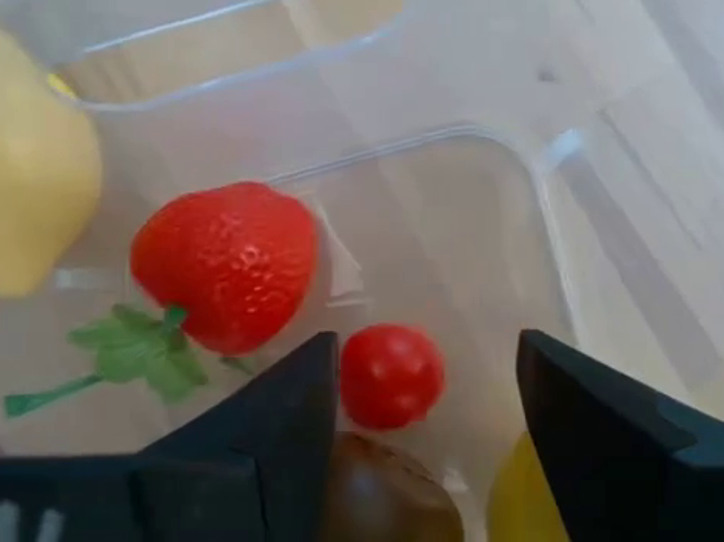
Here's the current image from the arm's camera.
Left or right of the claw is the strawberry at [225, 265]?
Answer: left
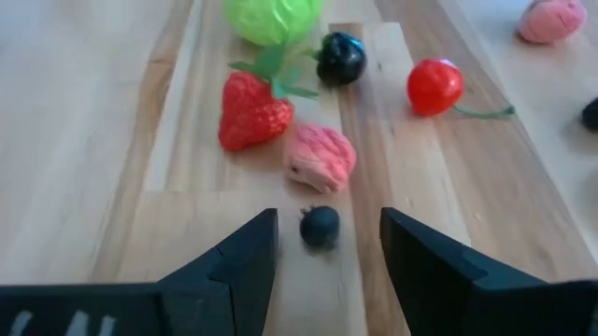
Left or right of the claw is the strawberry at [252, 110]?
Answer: left
